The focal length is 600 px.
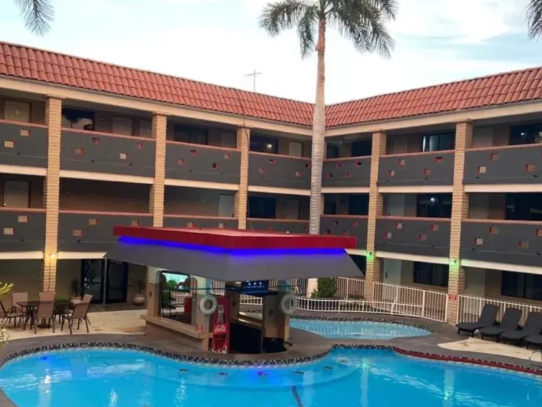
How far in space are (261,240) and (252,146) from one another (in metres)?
15.6

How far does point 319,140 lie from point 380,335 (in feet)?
34.1

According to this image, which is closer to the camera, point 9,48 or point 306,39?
point 9,48

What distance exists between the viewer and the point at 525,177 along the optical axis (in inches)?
978

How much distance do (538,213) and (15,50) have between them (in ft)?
76.9

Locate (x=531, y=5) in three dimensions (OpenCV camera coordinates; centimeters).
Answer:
(918, -695, 2205)

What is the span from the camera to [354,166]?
3233cm

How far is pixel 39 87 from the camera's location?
976 inches

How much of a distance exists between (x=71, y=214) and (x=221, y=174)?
7931 mm

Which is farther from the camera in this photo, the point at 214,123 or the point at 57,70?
the point at 214,123

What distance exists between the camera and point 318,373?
1899cm

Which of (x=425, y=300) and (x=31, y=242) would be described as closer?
(x=31, y=242)

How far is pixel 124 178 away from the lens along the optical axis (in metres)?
26.9

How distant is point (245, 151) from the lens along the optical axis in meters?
30.9

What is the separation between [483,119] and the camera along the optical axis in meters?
26.9

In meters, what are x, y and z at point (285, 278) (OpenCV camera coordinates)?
(0.47, 2.41, 19.05)

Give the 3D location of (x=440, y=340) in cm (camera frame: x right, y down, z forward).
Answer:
(655, 529, 2319)

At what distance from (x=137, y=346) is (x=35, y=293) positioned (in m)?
8.54

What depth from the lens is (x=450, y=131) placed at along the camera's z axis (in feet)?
99.5

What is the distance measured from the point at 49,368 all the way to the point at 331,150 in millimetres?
23080

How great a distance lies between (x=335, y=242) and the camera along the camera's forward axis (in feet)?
69.8
